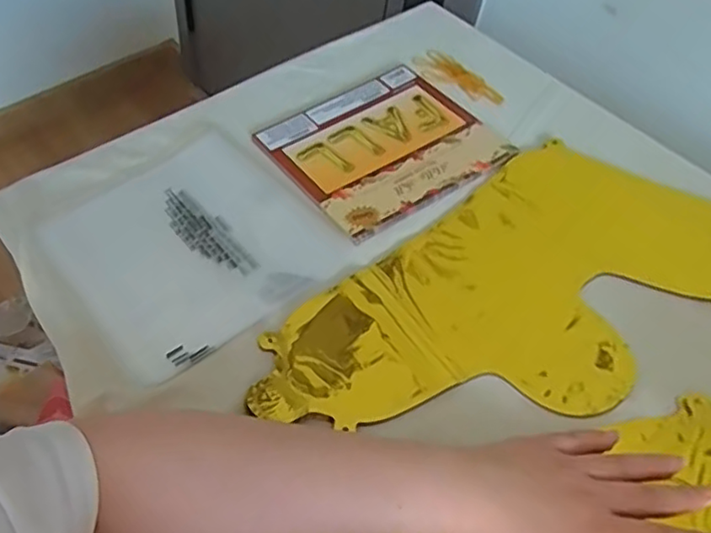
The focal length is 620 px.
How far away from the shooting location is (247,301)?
1.613 ft

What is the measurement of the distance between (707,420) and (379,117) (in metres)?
0.370

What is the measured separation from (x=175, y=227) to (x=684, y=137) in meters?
0.635

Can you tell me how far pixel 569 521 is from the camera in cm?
39.1

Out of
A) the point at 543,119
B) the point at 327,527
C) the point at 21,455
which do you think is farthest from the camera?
the point at 543,119

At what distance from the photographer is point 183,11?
164.8 centimetres

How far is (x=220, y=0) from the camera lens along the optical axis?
1671 mm

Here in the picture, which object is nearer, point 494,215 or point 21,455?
point 21,455

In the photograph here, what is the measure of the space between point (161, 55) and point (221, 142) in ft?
3.938

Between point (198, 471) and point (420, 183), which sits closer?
point (198, 471)

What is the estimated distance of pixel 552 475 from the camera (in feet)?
1.314

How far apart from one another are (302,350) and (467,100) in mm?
340

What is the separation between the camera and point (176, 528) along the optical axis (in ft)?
1.078

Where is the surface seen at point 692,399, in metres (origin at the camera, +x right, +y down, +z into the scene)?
(0.229, 0.095, 0.490)

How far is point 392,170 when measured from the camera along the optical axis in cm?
59.5

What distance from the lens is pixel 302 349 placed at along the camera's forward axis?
18.41 inches

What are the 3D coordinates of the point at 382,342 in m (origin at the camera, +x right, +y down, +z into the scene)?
(0.018, 0.059, 0.487)

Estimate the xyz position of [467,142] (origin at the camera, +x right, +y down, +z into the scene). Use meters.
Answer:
(0.098, -0.115, 0.628)

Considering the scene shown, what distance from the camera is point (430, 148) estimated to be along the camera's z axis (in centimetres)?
61.9

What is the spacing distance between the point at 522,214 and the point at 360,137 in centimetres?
16.4

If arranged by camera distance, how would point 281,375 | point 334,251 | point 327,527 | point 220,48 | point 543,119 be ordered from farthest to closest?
point 220,48
point 543,119
point 334,251
point 281,375
point 327,527

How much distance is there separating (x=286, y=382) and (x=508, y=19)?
66.7 centimetres

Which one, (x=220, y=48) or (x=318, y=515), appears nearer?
(x=318, y=515)
